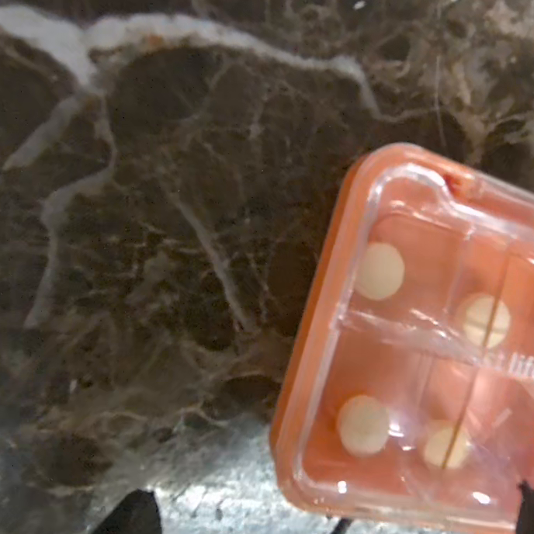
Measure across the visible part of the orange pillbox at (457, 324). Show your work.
Real span ~ 6.8 cm
Endpoints: (398, 522), (501, 181)
Span in pixels = sqrt((501 - 398)**2 + (522 - 181)**2) = 356 px
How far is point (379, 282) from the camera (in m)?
0.108
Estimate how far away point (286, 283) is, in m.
0.113
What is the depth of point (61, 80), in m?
0.096
